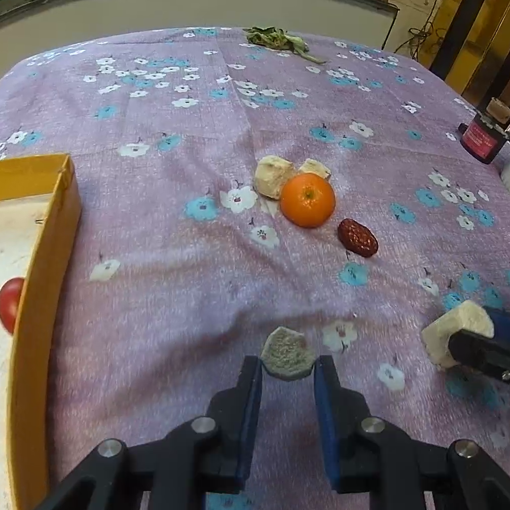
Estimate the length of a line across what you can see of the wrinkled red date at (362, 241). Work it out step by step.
Real span ~ 3.0 cm
Opposite edges: (337, 227), (377, 250)
Apparent span = sqrt((377 - 337)**2 + (250 - 227)**2) = 46 px
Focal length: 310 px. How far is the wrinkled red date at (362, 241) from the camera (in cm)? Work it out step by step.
Depth = focal length * real span / apparent span = 310 * 3.0 / 46 = 20.2 cm
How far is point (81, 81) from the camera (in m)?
0.266
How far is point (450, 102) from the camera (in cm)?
45.3
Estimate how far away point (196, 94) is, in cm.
28.3
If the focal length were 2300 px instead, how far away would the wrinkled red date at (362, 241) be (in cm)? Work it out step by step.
Depth = focal length * real span / apparent span = 2300 * 3.0 / 46 = 150.0 cm
